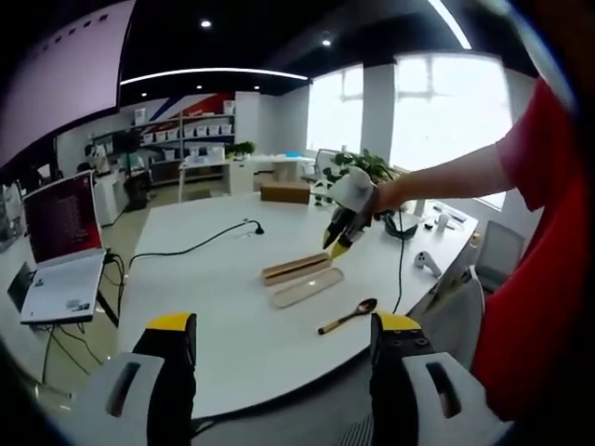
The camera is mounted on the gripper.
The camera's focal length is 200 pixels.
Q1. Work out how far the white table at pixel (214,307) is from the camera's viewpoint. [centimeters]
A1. It's about 44.1 centimeters away.

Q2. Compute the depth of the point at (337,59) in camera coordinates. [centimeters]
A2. I'd estimate 277.2 centimeters.

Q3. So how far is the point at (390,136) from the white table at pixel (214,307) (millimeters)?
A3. 3033 millimeters

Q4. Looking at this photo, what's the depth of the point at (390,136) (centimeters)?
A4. Approximately 244.6 centimeters.

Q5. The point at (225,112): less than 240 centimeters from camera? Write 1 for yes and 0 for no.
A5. 0

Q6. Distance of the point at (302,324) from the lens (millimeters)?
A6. The point at (302,324) sits about 414 millimeters away.

